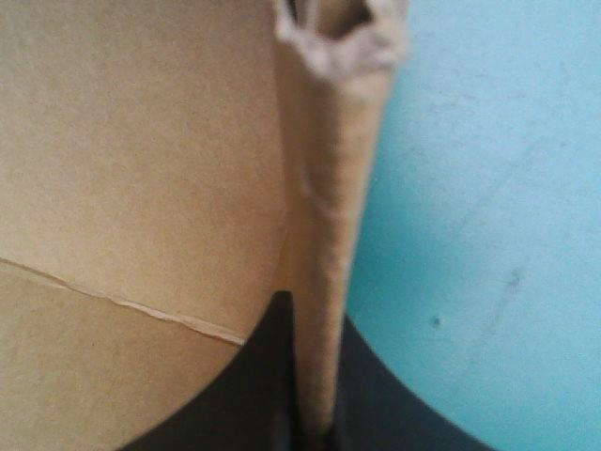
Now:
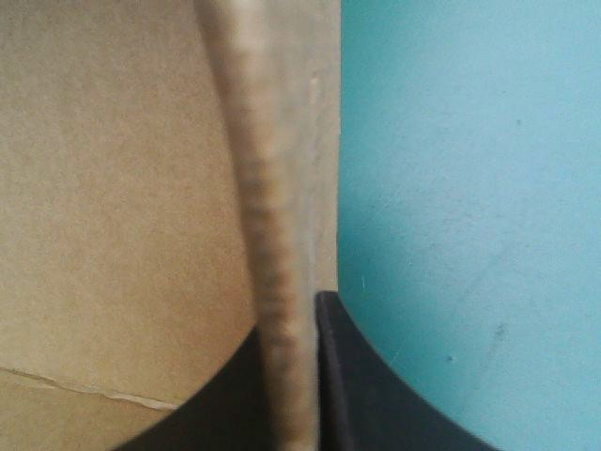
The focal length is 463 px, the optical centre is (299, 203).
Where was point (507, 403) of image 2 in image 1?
[520, 381]
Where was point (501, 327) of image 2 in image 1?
[518, 273]
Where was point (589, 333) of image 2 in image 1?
out of view
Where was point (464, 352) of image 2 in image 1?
[458, 312]
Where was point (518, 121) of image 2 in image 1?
out of view
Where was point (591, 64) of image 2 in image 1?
out of view
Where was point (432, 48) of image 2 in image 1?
out of view
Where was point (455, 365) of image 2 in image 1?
[445, 330]
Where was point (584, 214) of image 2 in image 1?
out of view
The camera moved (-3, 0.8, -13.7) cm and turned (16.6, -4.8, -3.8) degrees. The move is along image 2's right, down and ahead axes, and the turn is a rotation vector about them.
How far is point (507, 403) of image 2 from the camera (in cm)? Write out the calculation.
Match in image 1: (520, 381)
Lens distortion: small
Corrected for the turn = (520, 381) rotated by (-16.6, 4.8, 3.8) degrees = (598, 596)
Disparity in y = 596 - 403 = 193 px
Pixels from centre = 596 - 203 = 393 px
Depth = (focal length * move down - pixels from centre * move ahead) / disparity = (463 * 0.8 - 393 * (-13.7)) / 193 = (370.4 - (-5384.1)) / 193 = 5754.5 / 193 = 29.8 cm
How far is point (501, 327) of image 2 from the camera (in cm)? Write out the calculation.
Match in image 1: (518, 273)
Lens distortion: small
Corrected for the turn = (518, 273) rotated by (-16.6, 4.8, 3.8) degrees = (582, 447)
Disparity in y = 447 - 327 = 120 px
Pixels from centre = 447 - 203 = 244 px
Depth = (focal length * move down - pixels from centre * move ahead) / disparity = (463 * 0.8 - 244 * (-13.7)) / 120 = (370.4 - (-3342.8)) / 120 = 3713.2 / 120 = 30.9 cm
